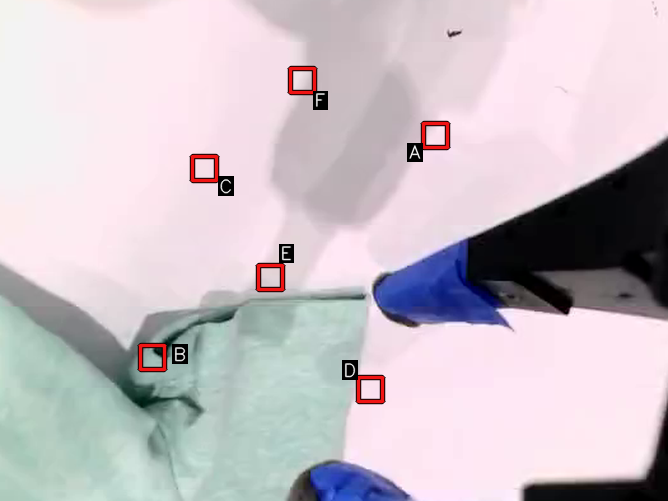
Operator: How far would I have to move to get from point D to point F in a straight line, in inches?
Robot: 4.6 inches
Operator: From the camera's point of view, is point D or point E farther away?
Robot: point D
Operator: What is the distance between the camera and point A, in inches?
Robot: 6.7 inches
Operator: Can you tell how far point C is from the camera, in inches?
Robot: 4.9 inches
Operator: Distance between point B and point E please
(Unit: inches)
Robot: 1.5 inches
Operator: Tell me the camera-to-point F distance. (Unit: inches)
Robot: 5.3 inches
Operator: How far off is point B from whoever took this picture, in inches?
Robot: 4.9 inches
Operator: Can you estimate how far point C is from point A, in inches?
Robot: 3.0 inches
